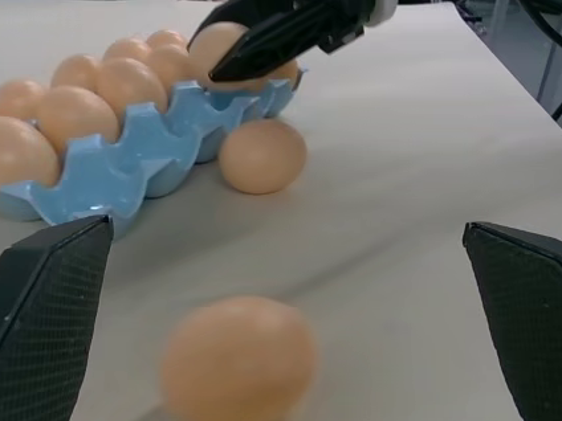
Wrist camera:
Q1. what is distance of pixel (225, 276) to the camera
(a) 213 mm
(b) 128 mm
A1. (a)

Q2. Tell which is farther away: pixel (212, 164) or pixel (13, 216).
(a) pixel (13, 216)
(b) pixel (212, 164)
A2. (b)

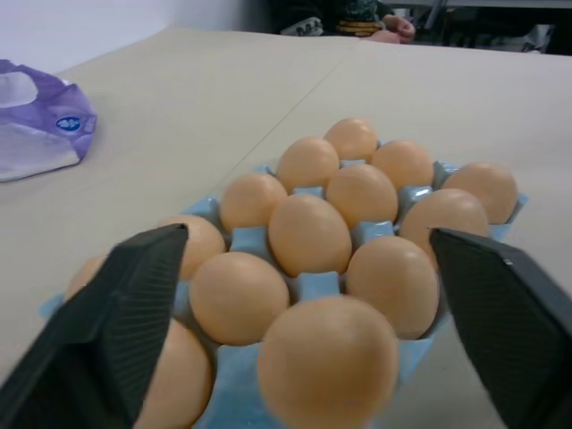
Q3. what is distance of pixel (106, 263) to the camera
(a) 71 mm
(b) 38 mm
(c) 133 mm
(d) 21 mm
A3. (a)

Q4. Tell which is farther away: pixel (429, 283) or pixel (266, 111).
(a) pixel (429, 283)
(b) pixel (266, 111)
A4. (b)

